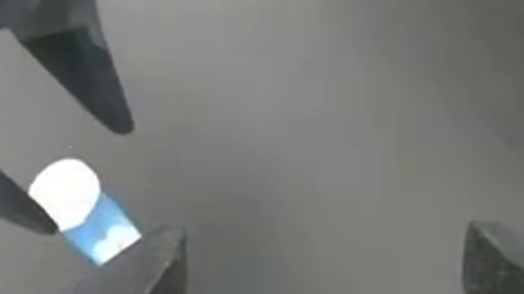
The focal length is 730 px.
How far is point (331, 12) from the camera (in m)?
0.370
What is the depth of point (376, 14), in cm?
36.0
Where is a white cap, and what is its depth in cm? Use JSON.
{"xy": [64, 189], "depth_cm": 28.4}
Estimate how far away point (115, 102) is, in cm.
29.6
